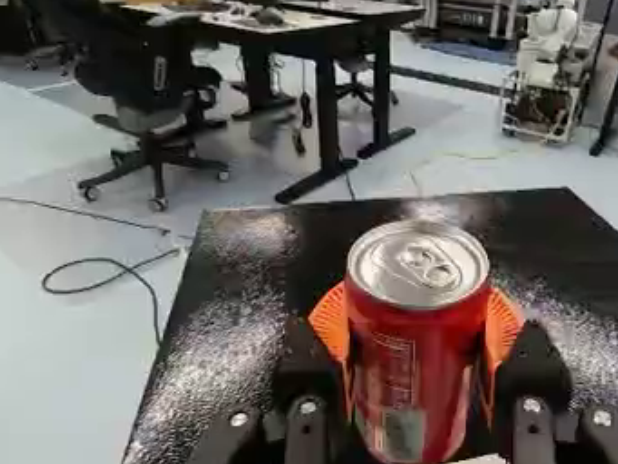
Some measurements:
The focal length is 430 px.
Comparing the red soda can at pixel (415,368) and the spot at pixel (566,202), the smaller distance from the camera belongs to the red soda can at pixel (415,368).
The spot at pixel (446,4) is farther from the camera than the spot at pixel (203,334) by 471.1 cm.
Relative to the spot at pixel (388,443), the spot at pixel (381,82) is further back by 229.6 cm.
Between the spot at pixel (125,332) and the spot at pixel (579,232), the lens is nearest to the spot at pixel (579,232).
The 3D distance between the spot at pixel (388,443) and the red soda can at pixel (415,368) comes to 5.1 cm.
